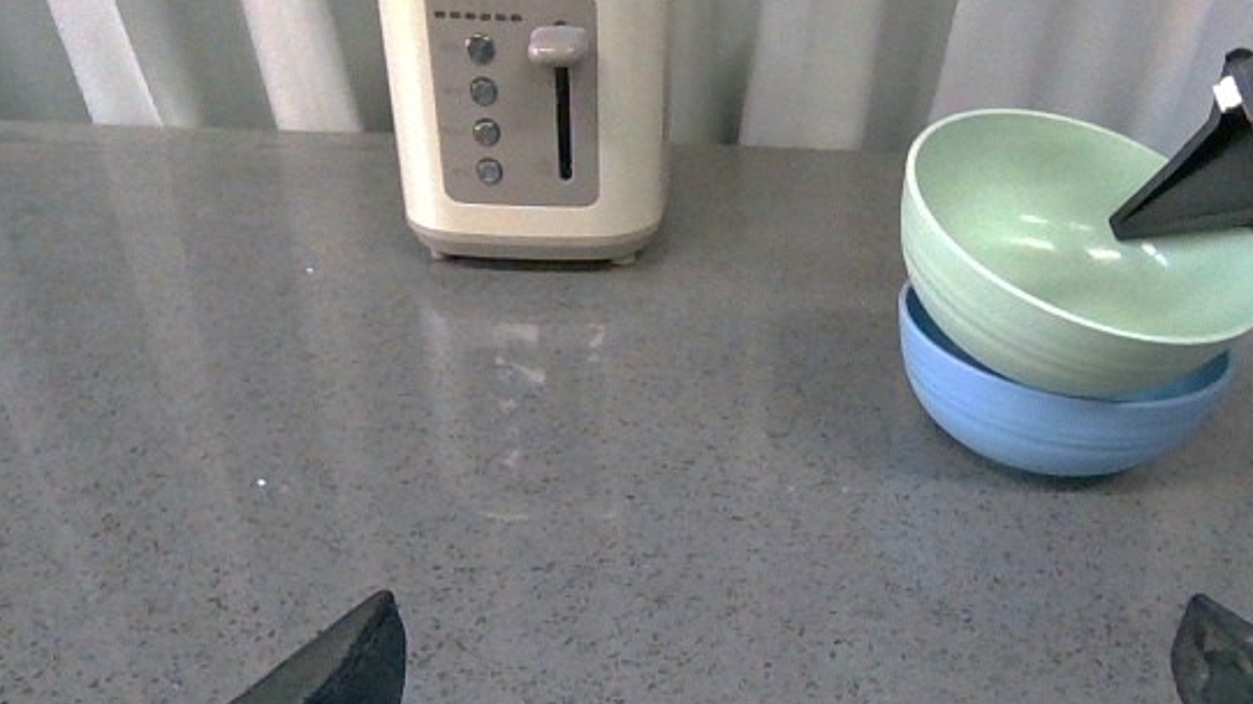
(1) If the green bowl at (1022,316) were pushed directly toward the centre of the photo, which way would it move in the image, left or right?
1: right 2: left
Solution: 2
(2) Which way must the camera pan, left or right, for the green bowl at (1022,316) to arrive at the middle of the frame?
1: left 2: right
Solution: 2
